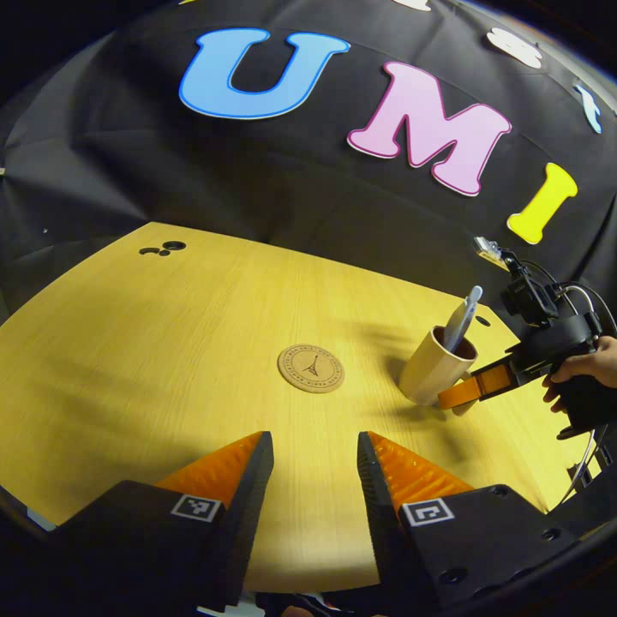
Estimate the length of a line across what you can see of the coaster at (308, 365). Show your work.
Actual span ≈ 9.2 cm
Edge pixels: (280, 353), (340, 383)
Span in the image = sqrt((340 - 280)^2 + (383 - 353)^2) = 67 px
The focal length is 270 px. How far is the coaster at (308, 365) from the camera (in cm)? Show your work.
Distance from the camera = focal length * actual span / span in the image = 270 * 9.2 / 67 = 37.1 cm
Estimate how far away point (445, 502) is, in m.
0.068
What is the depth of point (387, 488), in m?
0.088
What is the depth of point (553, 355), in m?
0.200
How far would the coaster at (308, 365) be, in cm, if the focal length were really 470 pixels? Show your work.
Distance from the camera = focal length * actual span / span in the image = 470 * 9.2 / 67 = 64.5 cm
